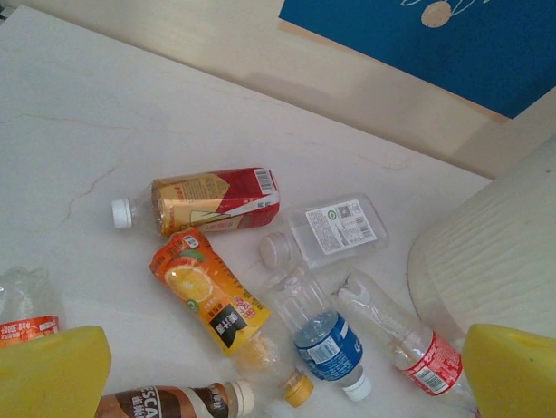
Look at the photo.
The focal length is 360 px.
farthest of the spot at (477, 347) and the spot at (140, 284): The spot at (140, 284).
the spot at (549, 352) distance to camera: 7.3 centimetres.
estimated depth of the spot at (335, 69): 54.6 centimetres.
more remote of the spot at (433, 354) and the spot at (282, 111): The spot at (282, 111).
